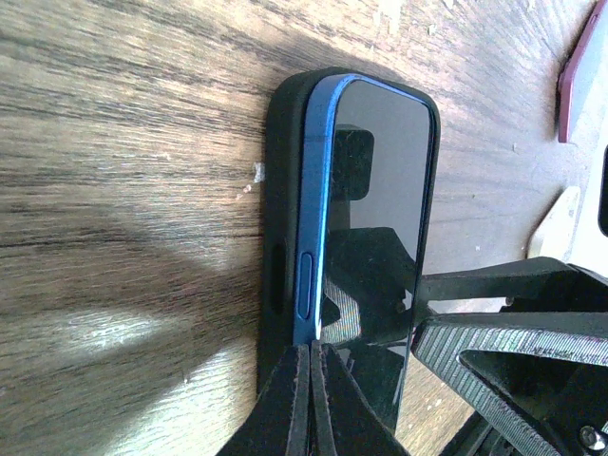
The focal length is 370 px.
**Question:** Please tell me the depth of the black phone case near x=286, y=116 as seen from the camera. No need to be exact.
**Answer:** Somewhere near 9 cm.

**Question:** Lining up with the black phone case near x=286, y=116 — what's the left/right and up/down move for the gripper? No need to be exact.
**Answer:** The move is 1 cm left and 6 cm up.

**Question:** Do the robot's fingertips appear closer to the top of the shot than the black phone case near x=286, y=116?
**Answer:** No.

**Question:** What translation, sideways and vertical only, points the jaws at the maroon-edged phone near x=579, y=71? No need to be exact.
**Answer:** Adjust 23 cm right and 6 cm up.

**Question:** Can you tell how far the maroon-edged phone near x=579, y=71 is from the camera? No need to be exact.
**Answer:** Depth: 31 cm.

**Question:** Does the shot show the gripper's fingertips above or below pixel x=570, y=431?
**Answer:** The gripper's fingertips appear above pixel x=570, y=431 in the shot.

